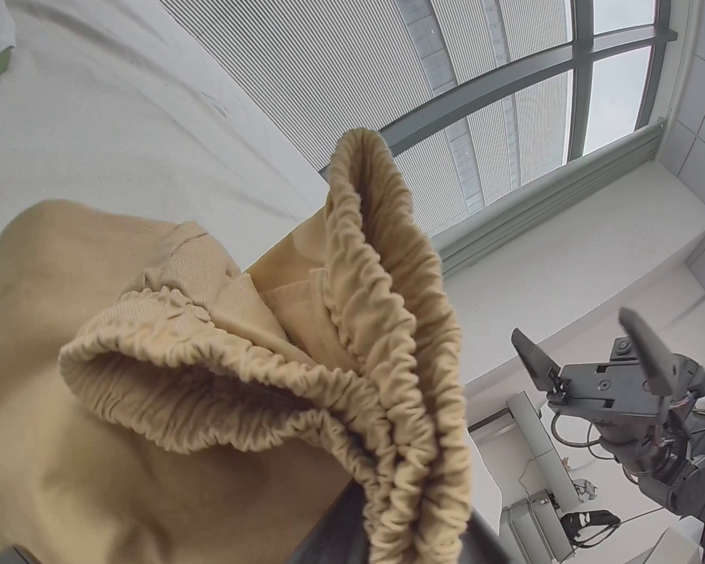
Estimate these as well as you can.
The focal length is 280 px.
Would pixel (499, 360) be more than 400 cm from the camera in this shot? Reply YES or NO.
NO
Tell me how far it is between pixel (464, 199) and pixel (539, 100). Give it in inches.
The distance separating pixel (464, 199) and pixel (539, 100) is roughly 29.6 in.
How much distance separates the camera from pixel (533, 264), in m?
The distance between the lens and pixel (533, 264) is 1.751 m.
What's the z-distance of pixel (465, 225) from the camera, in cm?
From the lens, pixel (465, 225) is about 169.4 cm away.
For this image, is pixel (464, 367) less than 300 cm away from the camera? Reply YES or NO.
YES
